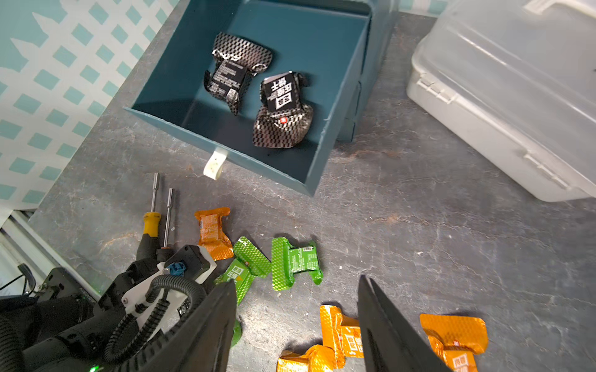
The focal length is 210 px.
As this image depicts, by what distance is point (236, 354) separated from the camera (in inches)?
12.13

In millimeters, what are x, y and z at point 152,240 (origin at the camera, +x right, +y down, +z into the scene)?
(-243, 99, 361)

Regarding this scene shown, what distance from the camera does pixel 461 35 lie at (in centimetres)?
23.9

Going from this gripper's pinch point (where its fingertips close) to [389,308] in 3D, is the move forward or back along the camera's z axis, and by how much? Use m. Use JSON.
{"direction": "back", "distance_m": 0.018}

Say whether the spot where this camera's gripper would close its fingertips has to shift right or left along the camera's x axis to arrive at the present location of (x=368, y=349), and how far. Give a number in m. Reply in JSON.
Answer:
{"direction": "right", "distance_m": 0.030}

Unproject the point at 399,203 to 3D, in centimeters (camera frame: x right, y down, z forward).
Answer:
(16.5, 3.5, 32.2)

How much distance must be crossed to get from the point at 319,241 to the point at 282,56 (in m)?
0.247

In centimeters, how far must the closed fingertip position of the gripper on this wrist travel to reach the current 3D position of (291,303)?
25.1

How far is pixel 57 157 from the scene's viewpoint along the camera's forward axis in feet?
1.664

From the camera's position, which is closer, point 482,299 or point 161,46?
point 482,299

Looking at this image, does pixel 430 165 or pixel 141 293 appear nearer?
pixel 141 293

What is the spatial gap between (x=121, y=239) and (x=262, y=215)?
11.19 inches

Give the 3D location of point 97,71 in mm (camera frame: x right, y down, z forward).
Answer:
(-484, -250, 514)

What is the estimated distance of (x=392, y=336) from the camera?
68 mm

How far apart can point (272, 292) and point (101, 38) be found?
0.666 m

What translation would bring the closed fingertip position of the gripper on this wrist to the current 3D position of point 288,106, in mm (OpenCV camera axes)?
(-6, -119, 113)

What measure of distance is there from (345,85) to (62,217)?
0.619 m

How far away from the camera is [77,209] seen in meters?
0.442

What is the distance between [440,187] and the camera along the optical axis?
1.041ft

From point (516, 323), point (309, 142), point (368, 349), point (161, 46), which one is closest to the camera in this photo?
point (368, 349)

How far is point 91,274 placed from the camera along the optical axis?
1.287 feet

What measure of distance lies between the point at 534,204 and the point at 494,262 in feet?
0.316

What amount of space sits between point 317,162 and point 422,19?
43.6 cm

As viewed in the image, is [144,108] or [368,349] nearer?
[368,349]

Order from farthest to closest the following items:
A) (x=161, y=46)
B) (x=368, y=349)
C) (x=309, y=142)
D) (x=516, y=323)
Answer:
(x=161, y=46)
(x=516, y=323)
(x=309, y=142)
(x=368, y=349)

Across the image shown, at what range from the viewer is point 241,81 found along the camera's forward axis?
9.05 inches

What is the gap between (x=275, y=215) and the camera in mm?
355
